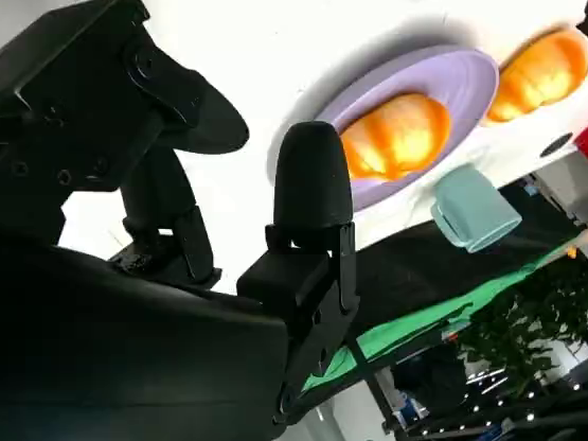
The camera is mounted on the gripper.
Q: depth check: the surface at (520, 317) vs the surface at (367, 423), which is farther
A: the surface at (520, 317)
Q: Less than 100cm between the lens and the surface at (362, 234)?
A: yes
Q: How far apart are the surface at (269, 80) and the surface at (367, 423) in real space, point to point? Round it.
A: around 172cm
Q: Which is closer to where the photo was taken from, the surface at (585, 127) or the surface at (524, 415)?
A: the surface at (585, 127)
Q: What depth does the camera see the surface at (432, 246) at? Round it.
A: around 101cm
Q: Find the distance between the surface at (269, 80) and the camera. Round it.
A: around 25cm
